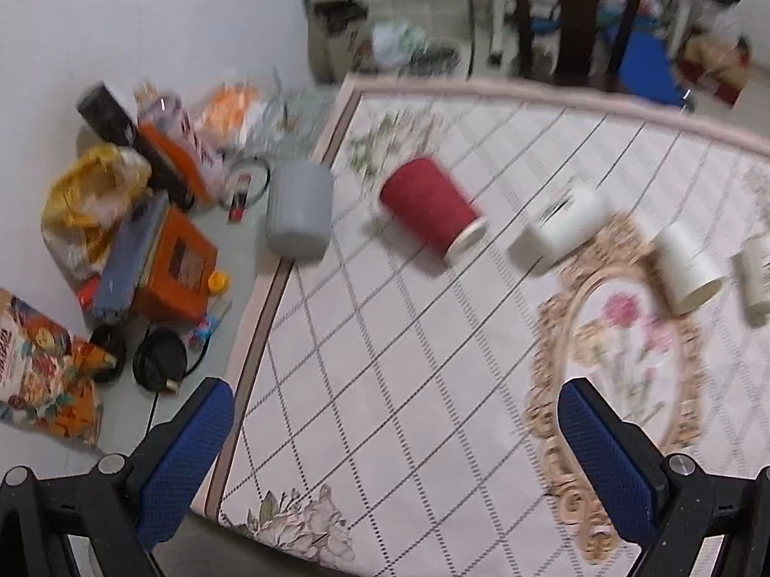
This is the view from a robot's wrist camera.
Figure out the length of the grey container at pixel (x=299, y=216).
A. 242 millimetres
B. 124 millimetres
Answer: B
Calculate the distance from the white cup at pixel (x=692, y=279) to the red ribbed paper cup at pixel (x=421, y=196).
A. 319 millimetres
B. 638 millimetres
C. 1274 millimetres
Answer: A
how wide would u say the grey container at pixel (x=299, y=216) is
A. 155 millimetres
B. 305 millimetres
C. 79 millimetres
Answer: C
